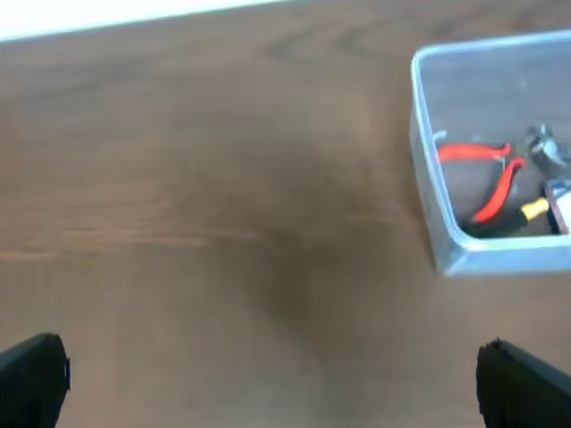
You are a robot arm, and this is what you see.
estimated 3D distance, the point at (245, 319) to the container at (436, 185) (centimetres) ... 19.5
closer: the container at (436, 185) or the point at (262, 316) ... container at (436, 185)
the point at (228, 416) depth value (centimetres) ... 33.8
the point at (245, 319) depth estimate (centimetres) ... 37.2
